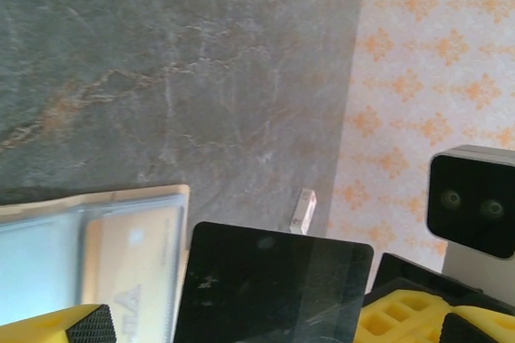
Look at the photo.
**sideways offset the tan card located at (131, 271) vs gripper
In centimeters, please. Tell me briefly.**
Best guess: 6.6 cm to the left.

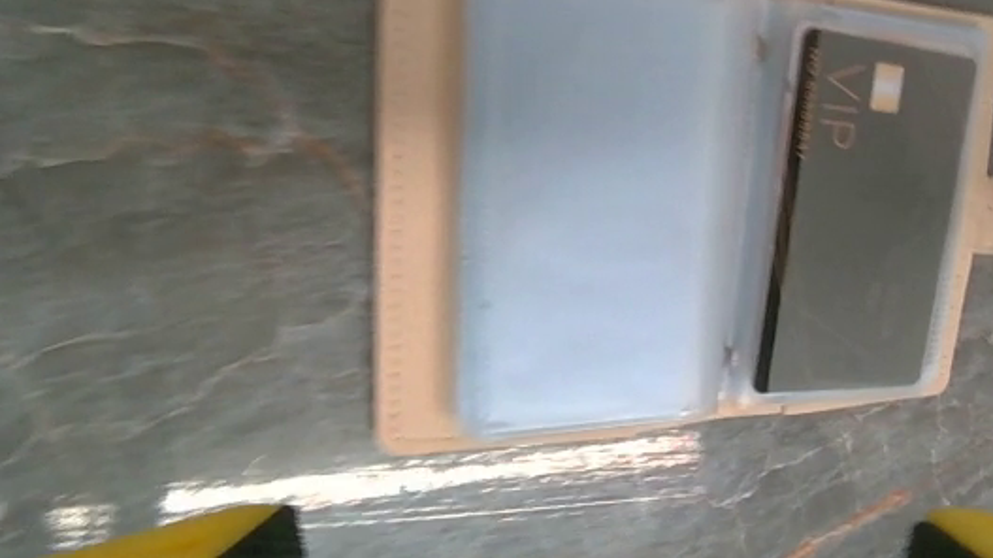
**sideways offset the card holder located at (424, 187) vs gripper
In centimeters, please. Tell me briefly.**
Best guess: 3.6 cm to the left.

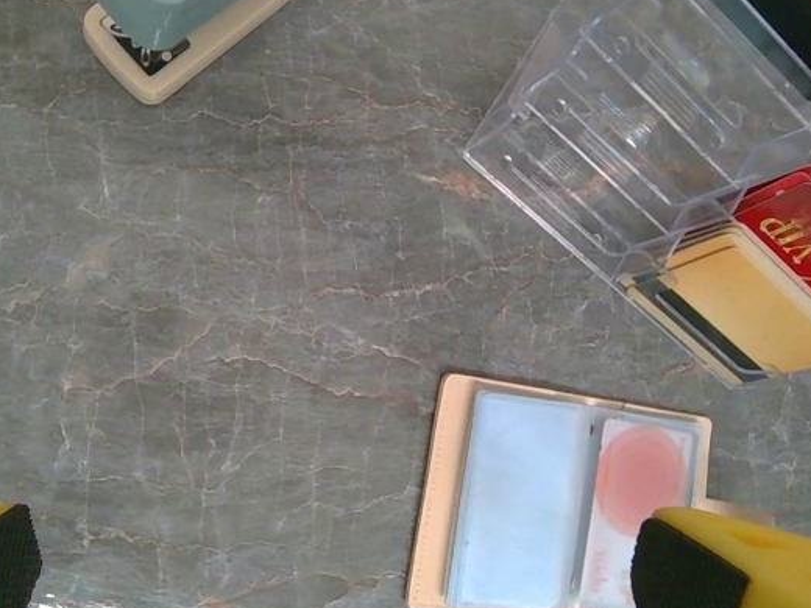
**sideways offset the tan card located at (757, 300) vs gripper
In centimeters, please. Tell me briefly.**
Best guess: 18.9 cm to the right.

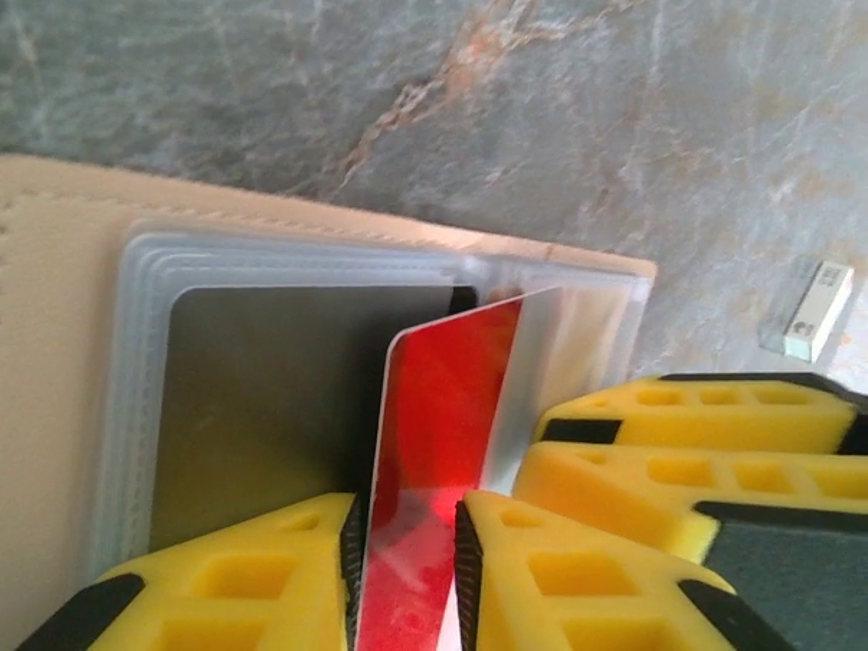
**sideways offset the card holder located at (26, 392) vs gripper
In centimeters, please. Tell me briefly.**
Best guess: 4.2 cm to the left.

